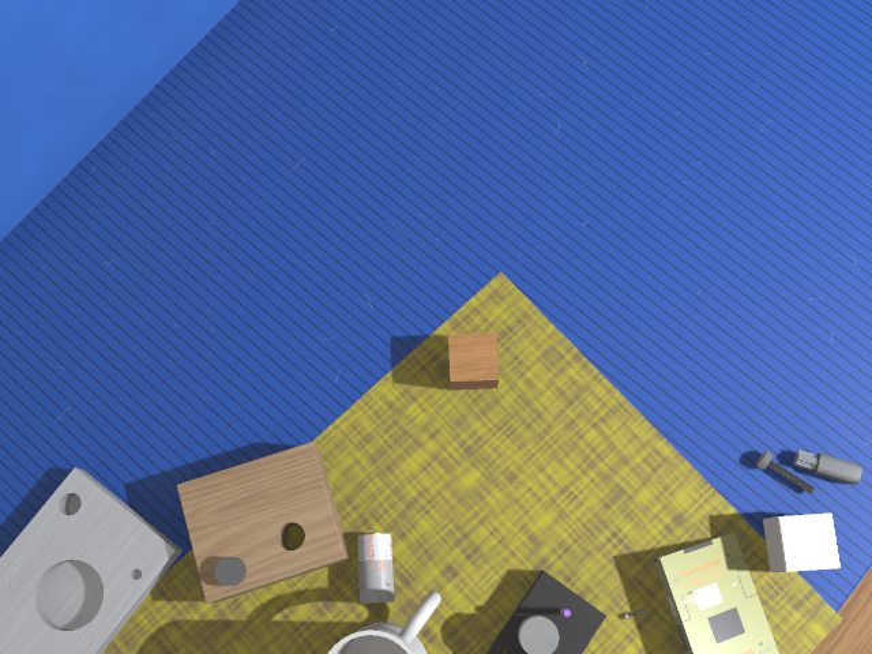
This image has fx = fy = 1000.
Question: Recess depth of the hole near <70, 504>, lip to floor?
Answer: 2 cm

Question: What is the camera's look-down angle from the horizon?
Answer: 76°

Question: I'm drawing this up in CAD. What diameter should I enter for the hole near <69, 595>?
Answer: 5 cm

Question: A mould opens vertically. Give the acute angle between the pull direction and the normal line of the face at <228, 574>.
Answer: 0°

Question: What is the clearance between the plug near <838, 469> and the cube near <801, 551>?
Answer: 3 cm

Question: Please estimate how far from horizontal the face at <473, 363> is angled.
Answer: 0°

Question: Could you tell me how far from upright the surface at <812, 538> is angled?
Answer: 90°

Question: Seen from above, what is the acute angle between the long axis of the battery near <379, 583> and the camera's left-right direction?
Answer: 87°

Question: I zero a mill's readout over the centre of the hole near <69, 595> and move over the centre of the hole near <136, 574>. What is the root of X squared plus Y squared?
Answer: 5 cm

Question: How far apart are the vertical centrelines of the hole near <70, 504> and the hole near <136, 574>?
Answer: 8 cm

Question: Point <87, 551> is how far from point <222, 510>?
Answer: 11 cm

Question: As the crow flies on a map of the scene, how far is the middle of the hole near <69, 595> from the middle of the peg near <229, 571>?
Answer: 13 cm

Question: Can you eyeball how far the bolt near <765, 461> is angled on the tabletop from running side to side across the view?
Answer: 34°

